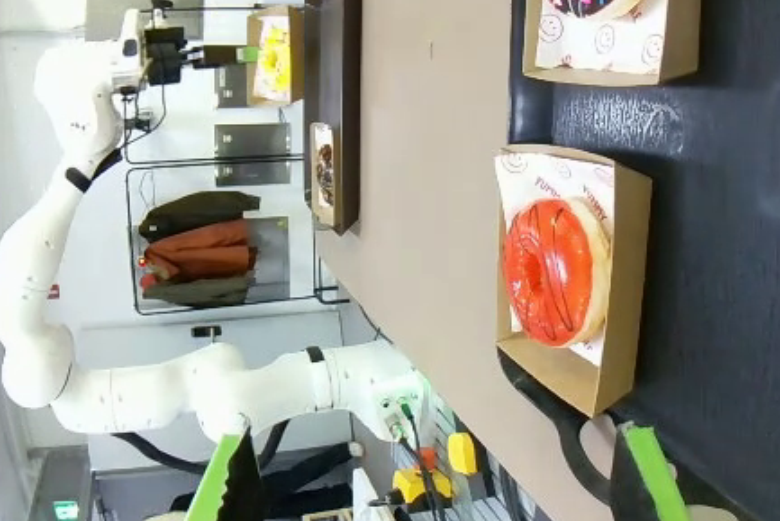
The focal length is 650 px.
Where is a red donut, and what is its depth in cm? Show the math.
Location: (557, 258)
Edge pixels: (556, 201), (556, 347)
Size in pixels = 347 - 201 = 146 px
Real size ~ 8.8 cm
Distance = focal length * real size / size in pixels = 650 * 8.8 / 146 = 39.2 cm
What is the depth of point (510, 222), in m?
0.430
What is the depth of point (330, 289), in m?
4.549
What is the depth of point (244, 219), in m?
4.111
